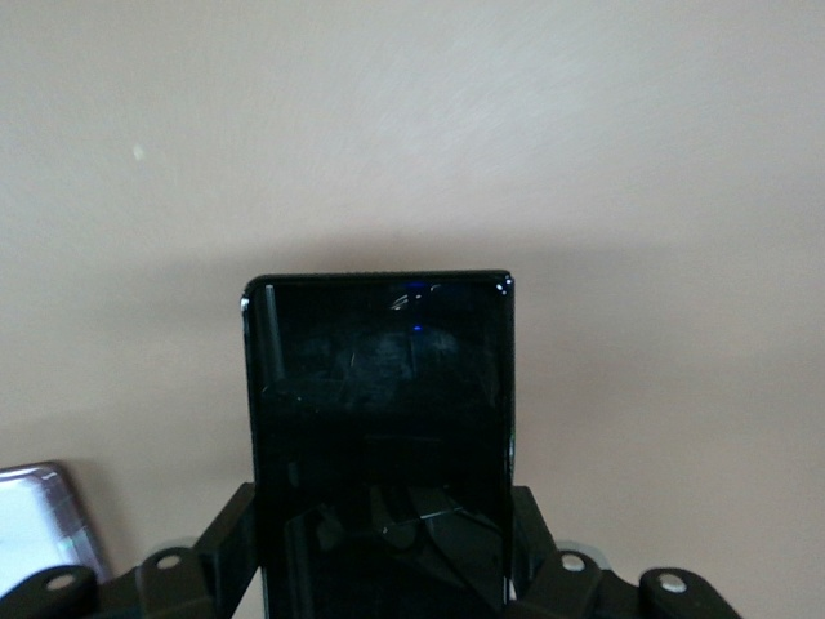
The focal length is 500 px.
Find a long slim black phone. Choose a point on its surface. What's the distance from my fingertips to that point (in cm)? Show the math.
Where the fingertips would meet: pixel (385, 504), depth ~ 16.4 cm
Long slim black phone: pixel (379, 373), depth ~ 13.3 cm
Forward = object depth - fingertip depth = 13.3 - 16.4 = -3.1 cm
Right of the fingertips ~ 0.1 cm
Down from the fingertips ~ -4.7 cm
Distance = sqrt(forward**2 + right**2 + down**2) = sqrt((-3.1)**2 + 0.1**2 + (-4.7)**2) = 5.6 cm
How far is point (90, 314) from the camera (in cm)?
22.1
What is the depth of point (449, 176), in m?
0.206
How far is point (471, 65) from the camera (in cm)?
19.5
